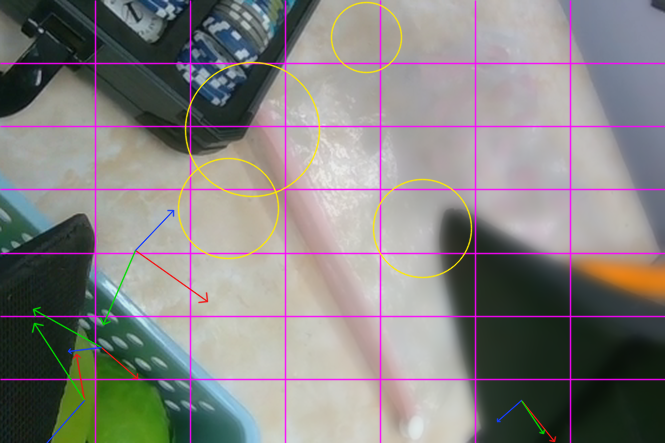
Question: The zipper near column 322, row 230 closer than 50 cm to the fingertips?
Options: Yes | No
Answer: Yes

